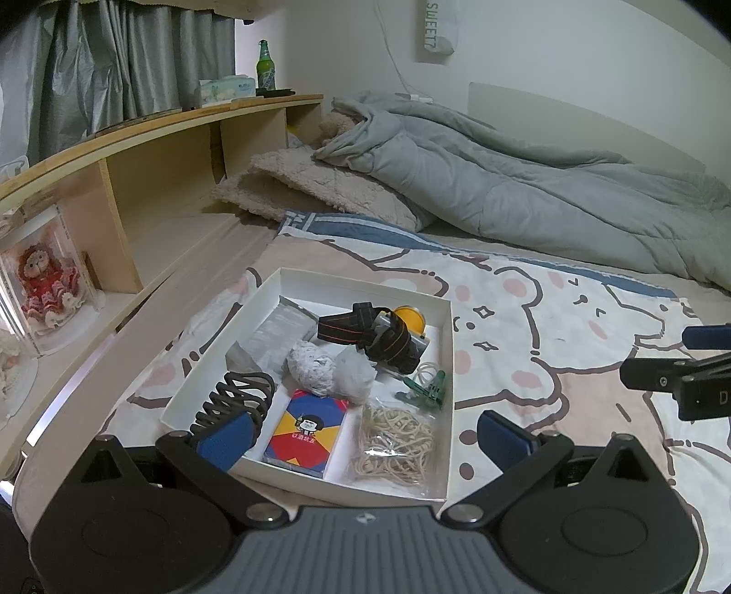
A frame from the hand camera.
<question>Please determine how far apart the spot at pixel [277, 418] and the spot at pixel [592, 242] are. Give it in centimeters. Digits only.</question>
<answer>83.0</answer>
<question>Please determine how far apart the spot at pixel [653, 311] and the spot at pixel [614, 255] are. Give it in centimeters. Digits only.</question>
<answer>22.5</answer>
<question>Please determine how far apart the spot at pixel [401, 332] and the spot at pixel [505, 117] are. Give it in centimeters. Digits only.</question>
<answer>112.0</answer>
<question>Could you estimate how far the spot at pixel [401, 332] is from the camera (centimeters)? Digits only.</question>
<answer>40.1</answer>
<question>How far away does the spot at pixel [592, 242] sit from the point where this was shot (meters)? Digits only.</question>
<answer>0.707</answer>
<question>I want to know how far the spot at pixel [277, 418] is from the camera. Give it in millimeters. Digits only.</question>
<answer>346</answer>
